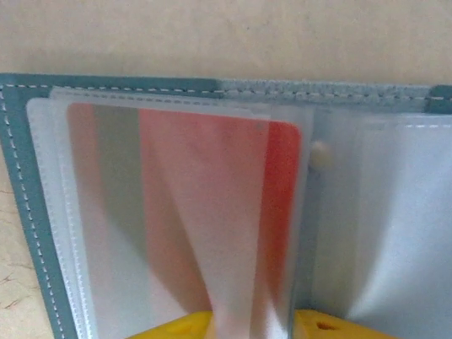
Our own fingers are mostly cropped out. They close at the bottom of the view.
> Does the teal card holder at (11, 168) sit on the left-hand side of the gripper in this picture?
yes
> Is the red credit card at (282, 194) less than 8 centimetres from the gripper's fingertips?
yes
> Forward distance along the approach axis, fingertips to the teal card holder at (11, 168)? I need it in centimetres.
~2.0 centimetres
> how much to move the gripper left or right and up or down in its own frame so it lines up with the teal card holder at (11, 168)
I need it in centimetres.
left 6.9 centimetres / up 4.0 centimetres
